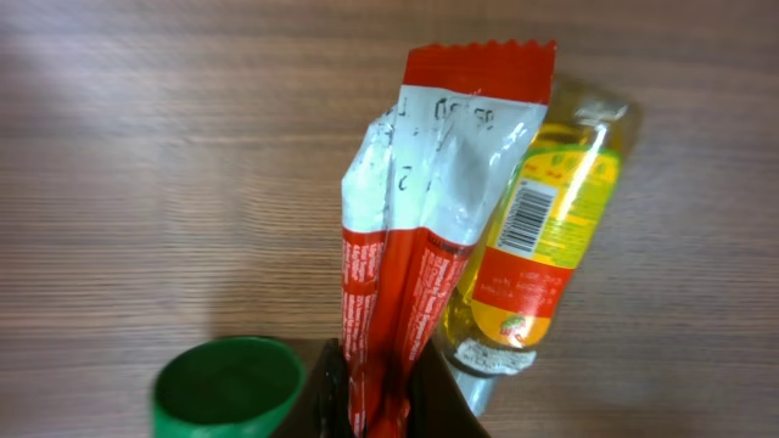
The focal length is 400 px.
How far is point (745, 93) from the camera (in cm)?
20.6
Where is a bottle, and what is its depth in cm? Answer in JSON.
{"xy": [499, 312], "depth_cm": 17.5}
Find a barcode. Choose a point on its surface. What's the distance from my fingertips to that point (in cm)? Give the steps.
Where the fingertips would meet: pixel (386, 359), depth ≈ 9.5 cm
Barcode: pixel (533, 200), depth ≈ 16.3 cm
Ahead = object depth - fingertip depth = 16.3 - 9.5 = 6.8 cm
Right of the fingertips ≈ 6.0 cm
Down from the fingertips ≈ -4.2 cm
Distance = √(ahead² + right² + down²) = √(6.8² + 6.0² + (-4.2)²) = 10.0 cm
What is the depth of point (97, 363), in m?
0.210
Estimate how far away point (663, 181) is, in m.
0.214
